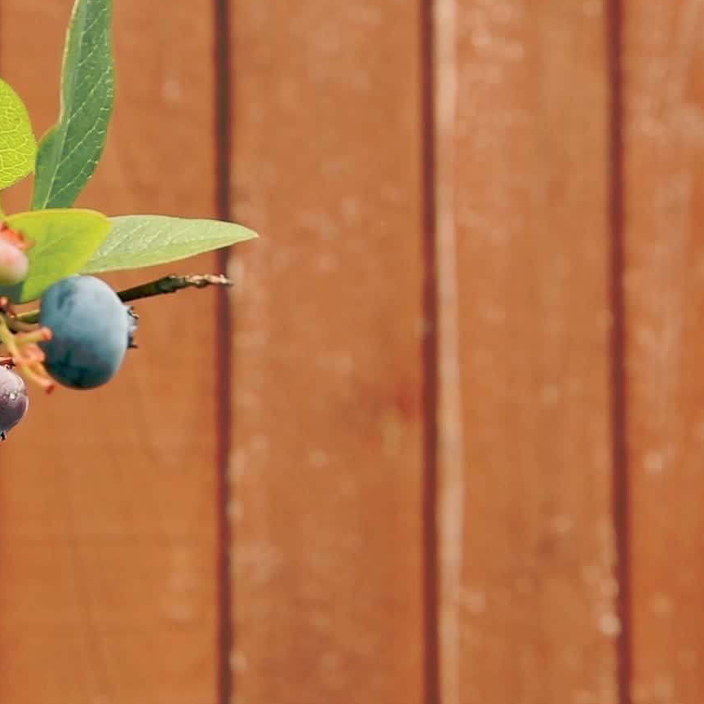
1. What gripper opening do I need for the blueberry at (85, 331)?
The breadth of the blueberry at (85, 331) is about 1.4 centimetres.
